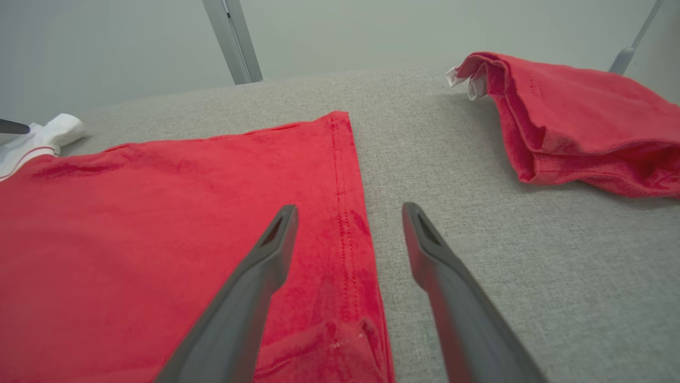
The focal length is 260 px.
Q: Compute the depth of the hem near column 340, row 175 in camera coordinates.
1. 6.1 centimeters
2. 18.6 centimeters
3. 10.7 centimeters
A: 2.
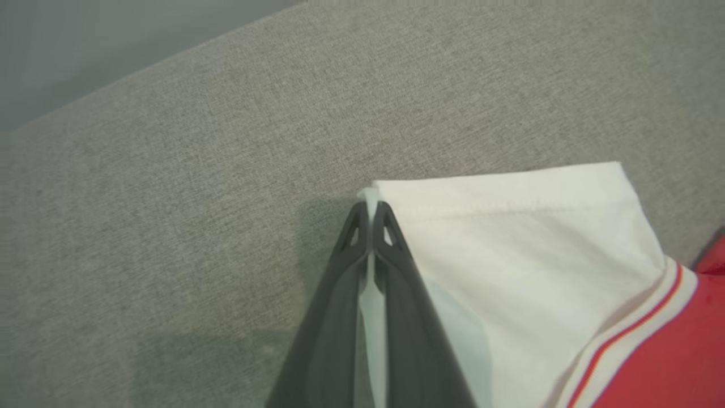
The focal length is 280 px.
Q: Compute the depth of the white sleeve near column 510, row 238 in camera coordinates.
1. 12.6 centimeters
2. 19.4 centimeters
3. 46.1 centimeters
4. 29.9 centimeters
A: 1.
